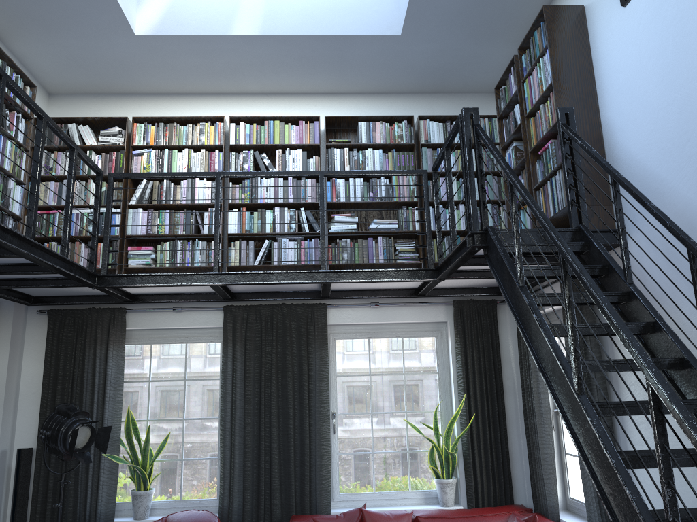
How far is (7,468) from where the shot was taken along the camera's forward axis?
5038mm

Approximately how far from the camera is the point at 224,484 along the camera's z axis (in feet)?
16.7

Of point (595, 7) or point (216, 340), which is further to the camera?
point (216, 340)

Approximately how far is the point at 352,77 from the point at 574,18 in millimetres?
2244

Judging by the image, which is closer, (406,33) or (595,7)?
(595,7)

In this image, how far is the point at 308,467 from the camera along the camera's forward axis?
5.10 m

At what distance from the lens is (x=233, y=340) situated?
5.37 metres

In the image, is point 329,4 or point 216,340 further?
point 216,340

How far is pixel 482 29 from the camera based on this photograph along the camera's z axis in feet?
16.7

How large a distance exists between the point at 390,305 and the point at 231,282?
159 cm

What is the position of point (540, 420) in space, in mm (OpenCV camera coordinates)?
(1541, 1479, 4852)

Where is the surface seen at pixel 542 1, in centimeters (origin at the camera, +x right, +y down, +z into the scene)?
(153, -185, 474)

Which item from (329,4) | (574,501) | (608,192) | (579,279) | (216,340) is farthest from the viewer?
(216,340)

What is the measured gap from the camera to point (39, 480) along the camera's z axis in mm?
4976

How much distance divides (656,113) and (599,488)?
6.88 ft

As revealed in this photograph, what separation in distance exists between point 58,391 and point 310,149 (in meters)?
3.09

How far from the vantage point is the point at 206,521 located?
4.65m

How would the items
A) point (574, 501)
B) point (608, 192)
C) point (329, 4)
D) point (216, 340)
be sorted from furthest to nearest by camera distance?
point (216, 340), point (329, 4), point (574, 501), point (608, 192)

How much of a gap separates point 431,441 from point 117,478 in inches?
106

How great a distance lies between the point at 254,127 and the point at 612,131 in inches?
126

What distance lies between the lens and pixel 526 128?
452 cm

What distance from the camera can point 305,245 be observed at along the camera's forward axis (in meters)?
5.44

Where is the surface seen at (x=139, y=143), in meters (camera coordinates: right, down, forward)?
(-1.94, -0.87, 5.60)
